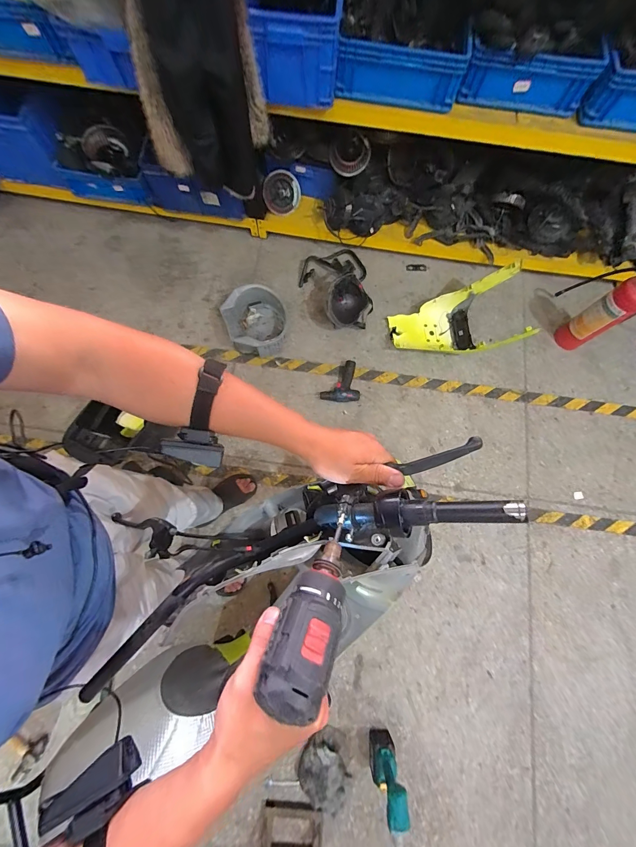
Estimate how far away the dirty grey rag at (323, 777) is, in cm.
115.9
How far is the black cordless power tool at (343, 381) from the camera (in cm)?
152.9
